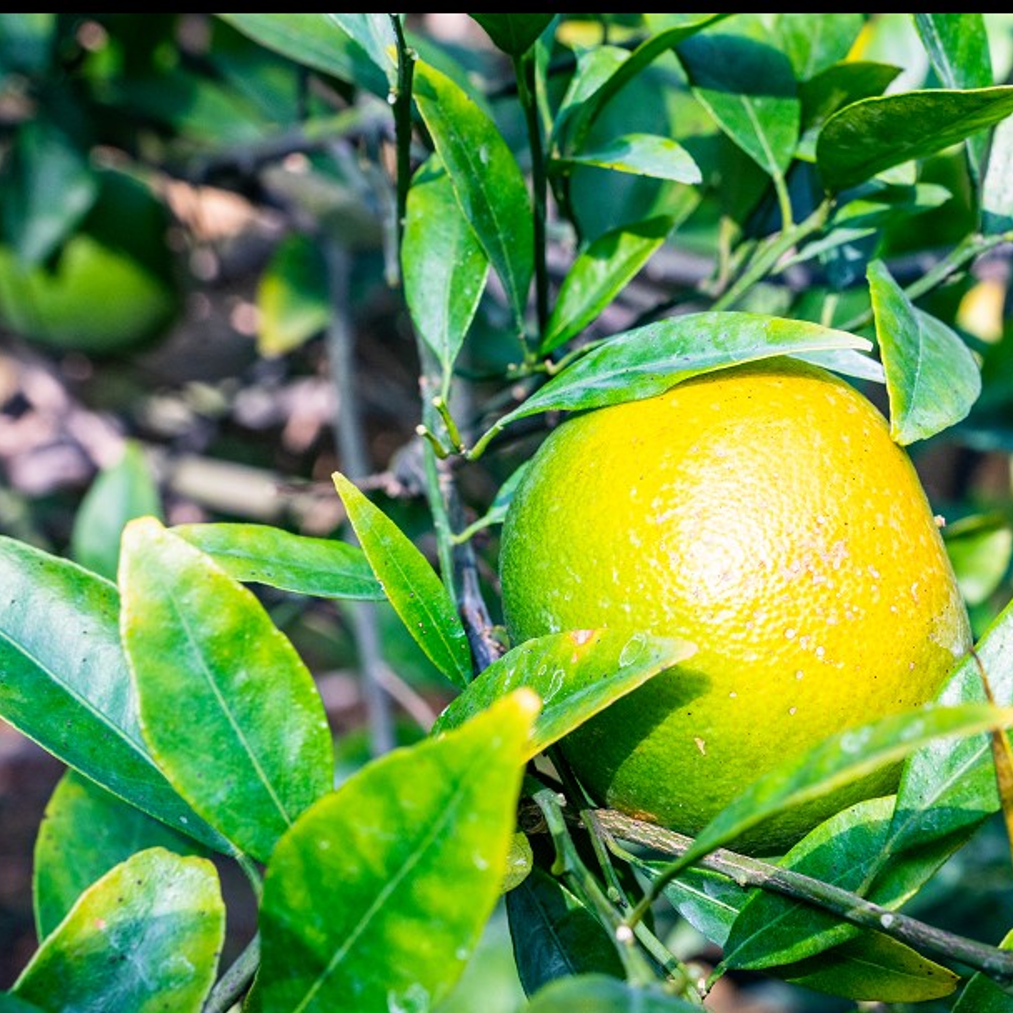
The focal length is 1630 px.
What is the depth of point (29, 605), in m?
0.279
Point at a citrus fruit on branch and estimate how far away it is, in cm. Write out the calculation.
Pixel: (737, 582)
Edges: (688, 380), (795, 838)
Apparent size = √((795 − 688)² + (838 − 380)²) = 470 px
Real size ≈ 7.6 cm
Depth = focal length × real size / apparent size = 1630 × 7.6 / 470 = 26.4 cm
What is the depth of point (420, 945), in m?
0.219
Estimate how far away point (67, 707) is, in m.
0.278
